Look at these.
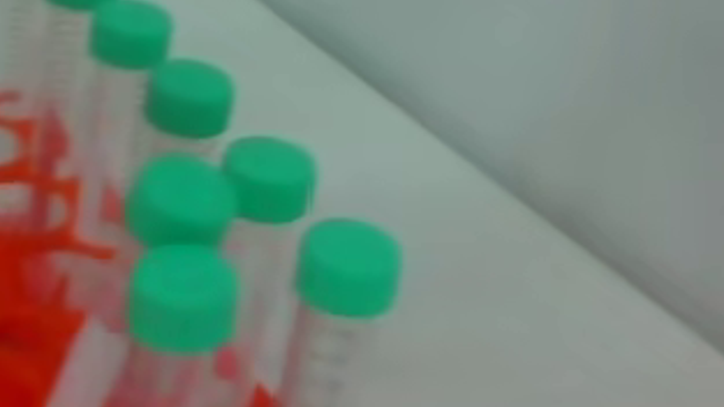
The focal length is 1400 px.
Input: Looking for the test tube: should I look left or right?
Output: left
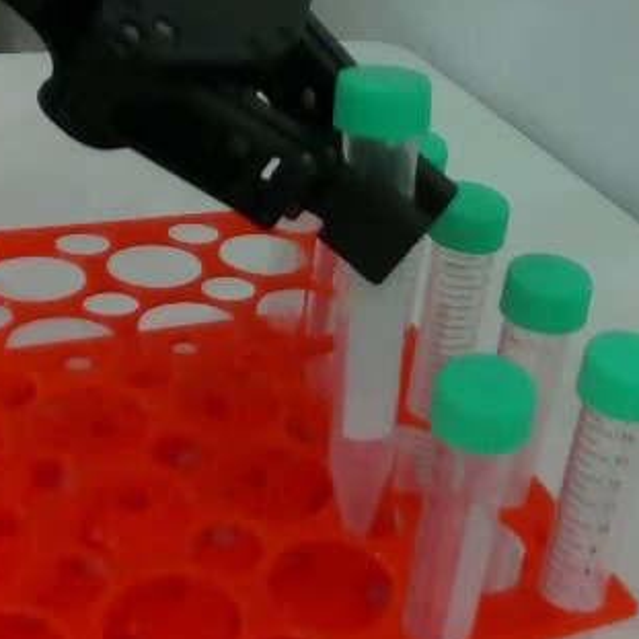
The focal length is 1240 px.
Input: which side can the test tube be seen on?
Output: right
